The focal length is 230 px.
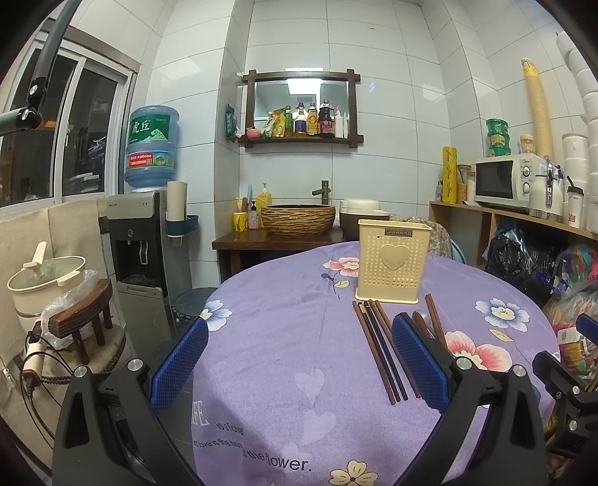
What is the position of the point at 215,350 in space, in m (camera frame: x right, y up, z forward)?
(-0.119, -0.139, 0.286)

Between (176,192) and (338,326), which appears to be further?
(176,192)

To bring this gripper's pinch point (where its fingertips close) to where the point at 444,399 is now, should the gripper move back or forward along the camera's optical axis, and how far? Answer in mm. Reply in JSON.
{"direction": "back", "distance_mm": 77}

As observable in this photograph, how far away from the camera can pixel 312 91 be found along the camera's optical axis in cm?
124.5

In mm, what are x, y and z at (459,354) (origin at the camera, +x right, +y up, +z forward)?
(232, -151, 249)

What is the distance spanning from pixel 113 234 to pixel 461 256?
181.6 cm

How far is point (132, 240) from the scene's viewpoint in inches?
31.74

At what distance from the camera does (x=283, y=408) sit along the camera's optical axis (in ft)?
0.648

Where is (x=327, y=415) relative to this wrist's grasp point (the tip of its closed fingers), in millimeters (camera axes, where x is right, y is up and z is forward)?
(28, -131, 57)

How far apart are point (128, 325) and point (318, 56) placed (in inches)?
79.93

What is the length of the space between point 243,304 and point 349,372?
0.248m

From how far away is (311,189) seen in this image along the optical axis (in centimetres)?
140.3

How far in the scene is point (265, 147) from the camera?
1.349 meters

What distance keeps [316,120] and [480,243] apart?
48.13 inches

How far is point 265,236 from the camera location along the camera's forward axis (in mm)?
1106

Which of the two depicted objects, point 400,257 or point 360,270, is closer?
point 400,257

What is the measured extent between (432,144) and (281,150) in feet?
3.445

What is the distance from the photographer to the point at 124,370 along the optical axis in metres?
0.056

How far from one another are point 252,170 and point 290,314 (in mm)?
1210

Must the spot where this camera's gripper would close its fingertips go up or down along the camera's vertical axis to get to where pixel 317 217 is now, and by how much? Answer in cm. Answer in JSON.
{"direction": "up", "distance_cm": 18.9}

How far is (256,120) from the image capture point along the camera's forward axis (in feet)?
4.311

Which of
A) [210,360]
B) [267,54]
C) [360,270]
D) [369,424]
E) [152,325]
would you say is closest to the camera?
[369,424]

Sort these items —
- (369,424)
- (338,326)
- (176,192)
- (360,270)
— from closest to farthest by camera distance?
1. (369,424)
2. (338,326)
3. (360,270)
4. (176,192)

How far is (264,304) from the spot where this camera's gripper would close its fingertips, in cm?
30.9

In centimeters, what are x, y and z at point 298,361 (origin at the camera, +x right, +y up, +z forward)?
(-0.2, -14.3, 27.3)

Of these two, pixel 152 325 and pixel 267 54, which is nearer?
pixel 152 325

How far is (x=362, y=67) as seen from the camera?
3.829 ft
